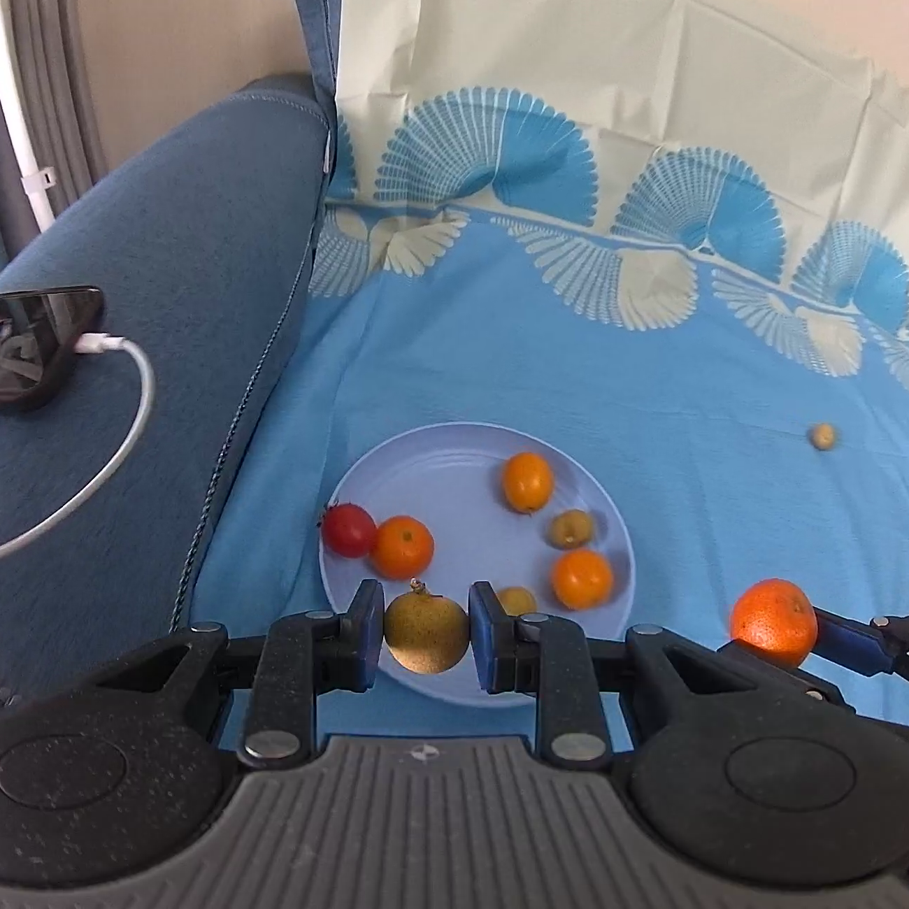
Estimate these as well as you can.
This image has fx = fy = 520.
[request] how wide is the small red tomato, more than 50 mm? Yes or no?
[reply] No
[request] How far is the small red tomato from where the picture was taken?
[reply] 277 mm
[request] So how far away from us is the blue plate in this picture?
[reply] 341 mm
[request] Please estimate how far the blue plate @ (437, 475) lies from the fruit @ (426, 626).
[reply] 215 mm
